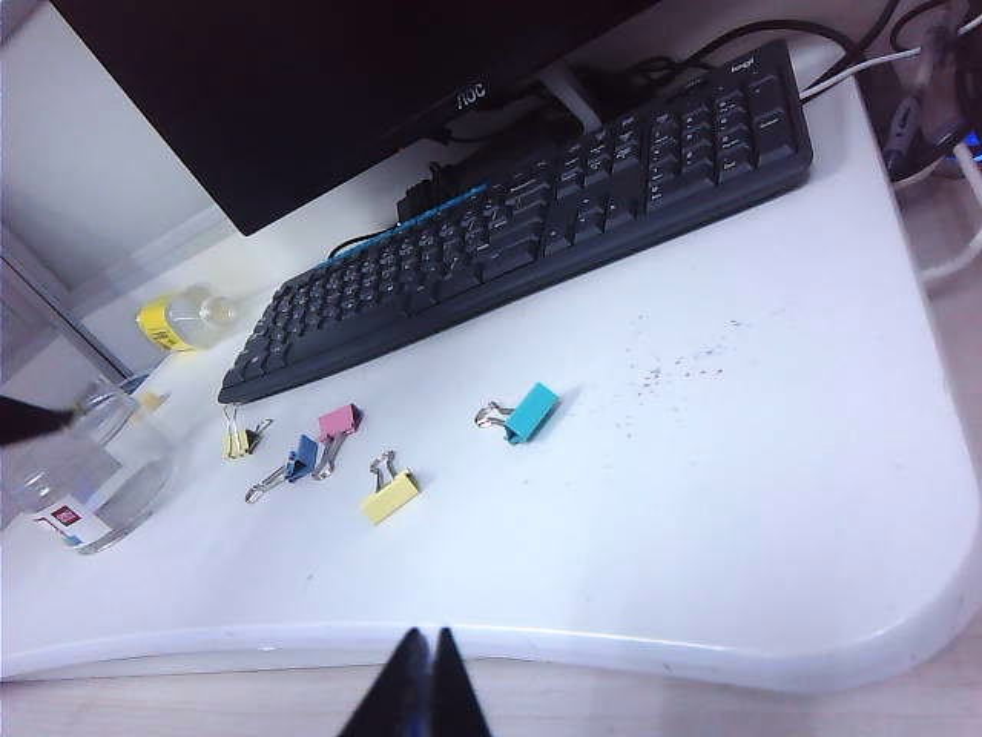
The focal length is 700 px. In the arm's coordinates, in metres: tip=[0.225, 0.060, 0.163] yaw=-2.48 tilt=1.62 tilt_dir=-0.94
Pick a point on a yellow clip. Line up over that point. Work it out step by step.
Yellow clip: pixel (390, 495)
Going straight down, the gripper lands: below the image
Gap right in the image ≈ -0.100 m
Gap up in the image ≈ 0.186 m
Image right, in the arm's axes = (cos(yaw), sin(yaw)) = (cos(-2.48), sin(-2.48)) = (-0.789, -0.614)
Image up, in the arm's axes = (-sin(yaw), cos(yaw)) = (0.614, -0.789)
Move = gap right × image right + gap up × image up = -0.100 × (-0.789, -0.614) + 0.186 × (0.614, -0.789) = (0.193, -0.085) m
New position = tip + move = (0.225, 0.060) + (0.193, -0.085) = (0.418, -0.025) m
Length of the move = √(0.193² + (-0.085)²) = 0.211 m
Lined up already (within 0.02 m)? 0.211 ≥ 0.02, so no
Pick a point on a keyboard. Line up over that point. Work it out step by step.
Keyboard: pixel (683, 161)
Going straight down, the gripper lands: below the image
Gap right in the image ≈ 0.087 m
Gap up in the image ≈ 0.315 m
Image right, in the arm's axes = (cos(yaw), sin(yaw)) = (cos(-2.48), sin(-2.48)) = (-0.789, -0.614)
Image up, in the arm's axes = (-sin(yaw), cos(yaw)) = (0.614, -0.789)
Move = gap right × image right + gap up × image up = 0.087 × (-0.789, -0.614) + 0.315 × (0.614, -0.789) = (0.125, -0.302) m
New position = tip + move = (0.225, 0.060) + (0.125, -0.302) = (0.350, -0.242) m
Length of the move = √(0.125² + (-0.302)²) = 0.327 m
Lined up already (within 0.02 m)? 0.327 ≥ 0.02, so no
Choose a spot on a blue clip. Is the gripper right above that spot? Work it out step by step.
Blue clip: pixel (523, 421)
Going straight down, the gripper lands: below the image
Gap right in the image ≈ -0.027 m
Gap up in the image ≈ 0.183 m
Image right, in the arm's axes = (cos(yaw), sin(yaw)) = (cos(-2.48), sin(-2.48)) = (-0.789, -0.614)
Image up, in the arm's axes = (-sin(yaw), cos(yaw)) = (0.614, -0.789)
Move = gap right × image right + gap up × image up = -0.027 × (-0.789, -0.614) + 0.183 × (0.614, -0.789) = (0.134, -0.128) m
New position = tip + move = (0.225, 0.060) + (0.134, -0.128) = (0.359, -0.068) m
Length of the move = √(0.134² + (-0.128)²) = 0.185 m
Lined up (within 0.02 m)? 0.185 ≥ 0.02, so no
